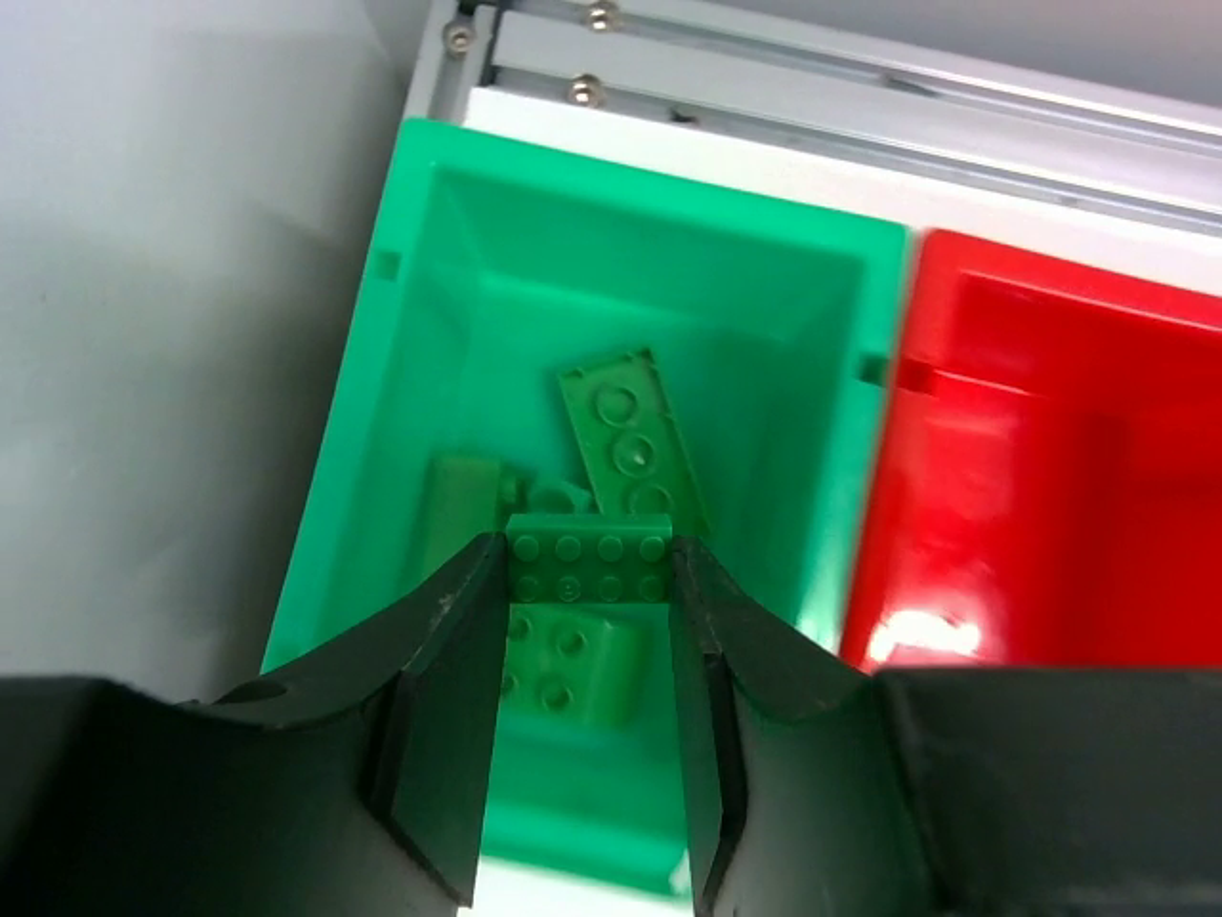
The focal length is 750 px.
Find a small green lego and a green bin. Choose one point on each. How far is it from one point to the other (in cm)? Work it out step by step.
Small green lego: pixel (566, 558), depth ~ 14.1 cm
Green bin: pixel (524, 262), depth ~ 22.3 cm
Gap in the image plane ~ 8.0 cm
Depth gap = 22.3 - 14.1 = 8.2 cm
Distance = sqrt(gap in the image plane**2 + depth gap**2) = sqrt(8.0**2 + 8.2**2) = 11.5 cm
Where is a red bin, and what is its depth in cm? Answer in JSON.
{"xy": [1045, 511], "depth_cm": 23.7}
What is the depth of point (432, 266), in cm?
18.2
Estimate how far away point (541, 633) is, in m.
0.22
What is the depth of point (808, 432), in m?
0.18
